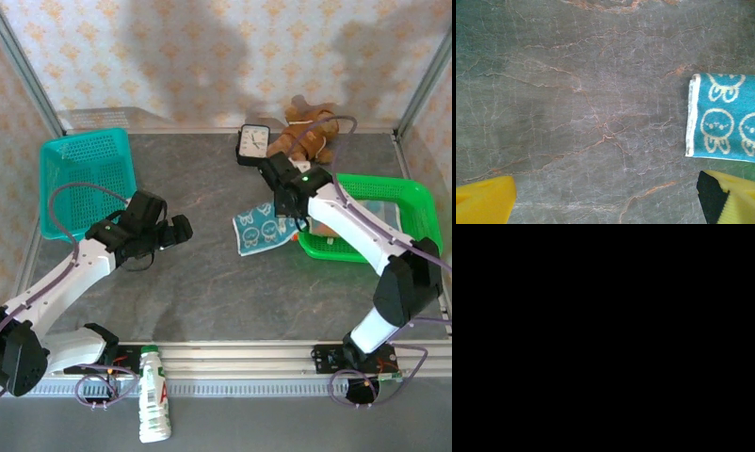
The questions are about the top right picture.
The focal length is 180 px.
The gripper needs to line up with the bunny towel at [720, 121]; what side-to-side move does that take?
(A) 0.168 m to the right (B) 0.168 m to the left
(A) 0.168 m to the right
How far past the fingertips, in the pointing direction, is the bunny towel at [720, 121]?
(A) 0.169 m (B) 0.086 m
(A) 0.169 m
